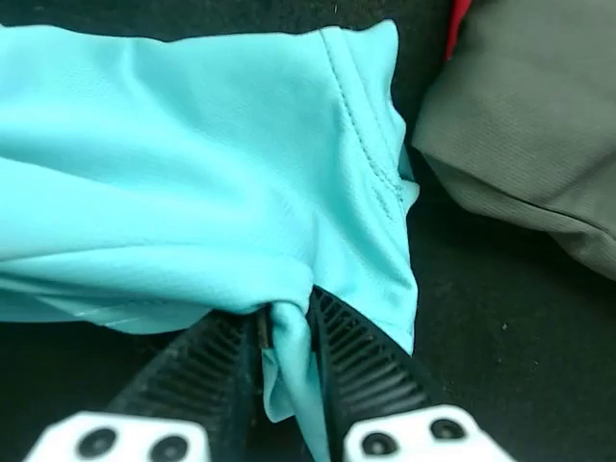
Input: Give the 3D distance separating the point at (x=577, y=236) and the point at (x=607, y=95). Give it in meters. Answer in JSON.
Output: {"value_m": 0.050}
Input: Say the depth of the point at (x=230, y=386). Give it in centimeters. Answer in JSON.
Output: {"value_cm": 9.2}
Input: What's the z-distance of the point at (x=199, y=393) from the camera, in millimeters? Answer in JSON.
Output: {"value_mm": 89}
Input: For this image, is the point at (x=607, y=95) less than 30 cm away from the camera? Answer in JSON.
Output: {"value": true}
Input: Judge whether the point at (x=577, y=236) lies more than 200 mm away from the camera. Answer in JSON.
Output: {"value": false}
